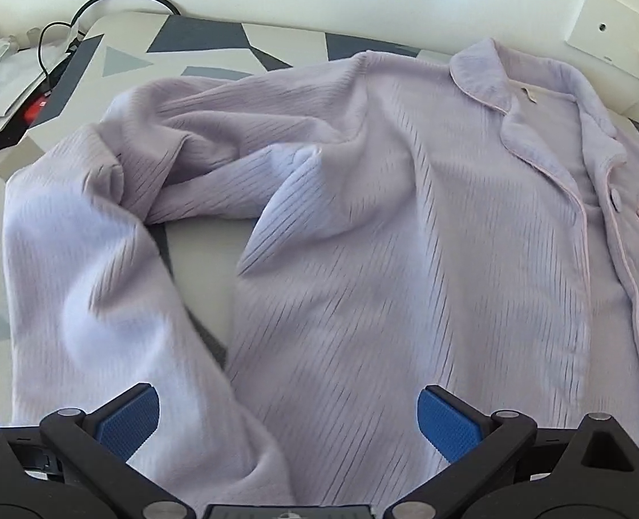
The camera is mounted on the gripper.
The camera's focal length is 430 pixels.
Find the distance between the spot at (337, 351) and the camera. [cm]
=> Approx. 19.6 cm
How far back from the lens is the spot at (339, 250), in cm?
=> Approx. 22.6 cm
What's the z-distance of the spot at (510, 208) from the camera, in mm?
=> Approx. 263 mm
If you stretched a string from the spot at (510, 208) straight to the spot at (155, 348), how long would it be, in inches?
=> Approx. 9.1 in
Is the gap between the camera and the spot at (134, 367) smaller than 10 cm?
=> No
